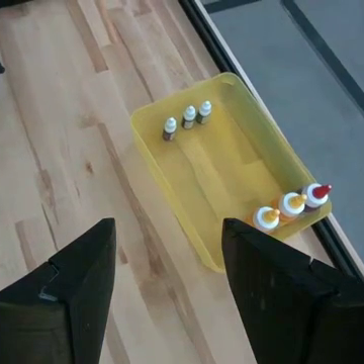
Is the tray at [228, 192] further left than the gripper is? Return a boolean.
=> false
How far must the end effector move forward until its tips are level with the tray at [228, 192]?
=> ~370 millimeters
